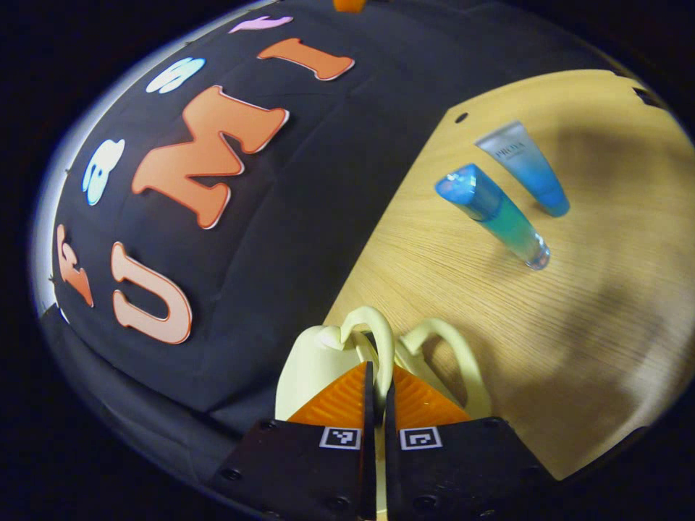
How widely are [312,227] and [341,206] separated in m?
0.10

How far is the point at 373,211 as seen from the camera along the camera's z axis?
67.2 cm

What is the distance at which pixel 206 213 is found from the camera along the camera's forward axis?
0.51 meters

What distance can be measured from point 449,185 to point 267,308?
615 mm

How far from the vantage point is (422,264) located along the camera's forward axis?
419 mm

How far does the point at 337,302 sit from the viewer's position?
0.69 meters

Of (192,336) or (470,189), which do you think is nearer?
(470,189)

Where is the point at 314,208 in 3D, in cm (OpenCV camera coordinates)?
(-9.2, -15.9, 61.2)

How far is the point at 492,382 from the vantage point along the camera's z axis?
186mm

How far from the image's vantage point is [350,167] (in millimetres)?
613

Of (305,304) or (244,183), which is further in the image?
(305,304)

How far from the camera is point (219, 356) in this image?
0.61 metres

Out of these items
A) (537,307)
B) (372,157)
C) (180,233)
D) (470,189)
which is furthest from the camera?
(372,157)

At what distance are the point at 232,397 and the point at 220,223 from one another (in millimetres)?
686

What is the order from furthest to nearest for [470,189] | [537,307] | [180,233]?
1. [180,233]
2. [537,307]
3. [470,189]

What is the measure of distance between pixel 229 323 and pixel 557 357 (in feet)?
2.41

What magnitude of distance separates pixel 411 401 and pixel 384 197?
659mm

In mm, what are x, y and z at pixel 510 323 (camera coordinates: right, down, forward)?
(182, 82, 205)

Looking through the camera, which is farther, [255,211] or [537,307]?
[255,211]

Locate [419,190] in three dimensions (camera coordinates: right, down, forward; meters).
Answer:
(0.181, -0.207, 0.553)

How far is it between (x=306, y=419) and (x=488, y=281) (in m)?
0.28

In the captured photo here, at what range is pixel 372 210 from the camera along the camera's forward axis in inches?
26.41

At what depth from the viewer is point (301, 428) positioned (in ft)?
0.21
